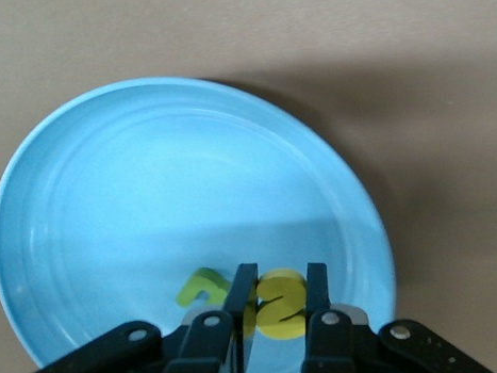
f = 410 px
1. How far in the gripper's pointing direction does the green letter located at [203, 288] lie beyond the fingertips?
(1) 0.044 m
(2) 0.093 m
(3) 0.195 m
1
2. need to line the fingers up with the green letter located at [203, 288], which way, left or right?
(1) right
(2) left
2
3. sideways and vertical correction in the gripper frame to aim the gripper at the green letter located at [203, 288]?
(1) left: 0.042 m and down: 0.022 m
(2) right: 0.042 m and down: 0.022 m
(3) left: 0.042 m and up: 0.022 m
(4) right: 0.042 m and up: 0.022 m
1
